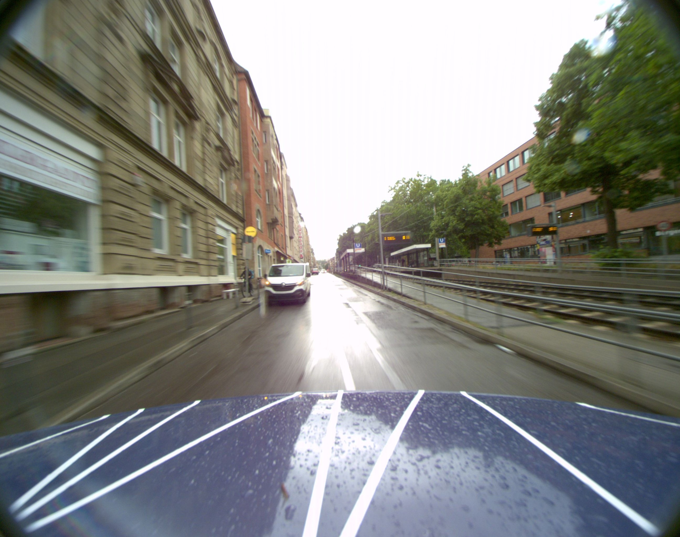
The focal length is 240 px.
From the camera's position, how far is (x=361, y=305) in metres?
10.6

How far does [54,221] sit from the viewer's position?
19.8ft

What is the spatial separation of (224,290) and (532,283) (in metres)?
18.0

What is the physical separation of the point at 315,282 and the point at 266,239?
8038 mm

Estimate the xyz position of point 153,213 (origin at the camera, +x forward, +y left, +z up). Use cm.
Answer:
(840, 661, 201)

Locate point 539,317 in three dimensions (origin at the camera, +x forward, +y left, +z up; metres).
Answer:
(6.12, -5.08, -1.20)

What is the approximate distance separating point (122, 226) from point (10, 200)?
2555mm

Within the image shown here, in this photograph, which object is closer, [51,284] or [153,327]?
[51,284]

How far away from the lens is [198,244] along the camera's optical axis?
1052 centimetres

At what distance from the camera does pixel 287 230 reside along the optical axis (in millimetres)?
40103

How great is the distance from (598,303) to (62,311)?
620 inches

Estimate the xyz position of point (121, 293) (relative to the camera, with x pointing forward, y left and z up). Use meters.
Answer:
(6.13, 5.66, -0.58)

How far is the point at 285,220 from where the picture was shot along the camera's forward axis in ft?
124

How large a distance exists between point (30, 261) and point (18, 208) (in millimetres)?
2433

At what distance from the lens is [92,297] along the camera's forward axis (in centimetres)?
551

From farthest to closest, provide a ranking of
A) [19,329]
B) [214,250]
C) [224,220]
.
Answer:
[224,220] → [214,250] → [19,329]

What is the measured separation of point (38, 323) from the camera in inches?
190

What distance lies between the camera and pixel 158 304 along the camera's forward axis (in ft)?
26.7

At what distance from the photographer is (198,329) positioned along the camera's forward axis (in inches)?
253

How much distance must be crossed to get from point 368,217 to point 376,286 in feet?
119

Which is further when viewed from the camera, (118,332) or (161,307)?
(161,307)

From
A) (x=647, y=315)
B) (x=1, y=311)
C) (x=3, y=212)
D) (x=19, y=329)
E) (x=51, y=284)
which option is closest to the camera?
(x=1, y=311)

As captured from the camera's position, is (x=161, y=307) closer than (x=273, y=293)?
Yes
